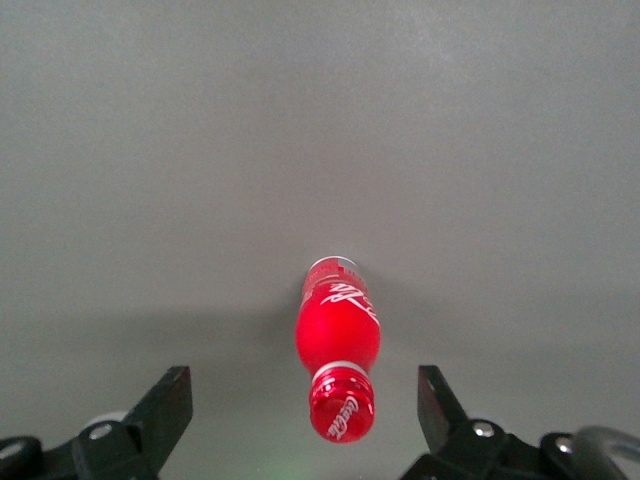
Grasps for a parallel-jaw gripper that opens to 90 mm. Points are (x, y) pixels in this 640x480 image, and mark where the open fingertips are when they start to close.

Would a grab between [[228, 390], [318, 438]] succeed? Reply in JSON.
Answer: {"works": false, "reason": "misses"}

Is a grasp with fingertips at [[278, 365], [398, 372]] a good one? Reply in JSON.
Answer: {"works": true}

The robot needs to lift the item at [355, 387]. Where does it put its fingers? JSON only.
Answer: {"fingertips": [[286, 382], [391, 372]]}

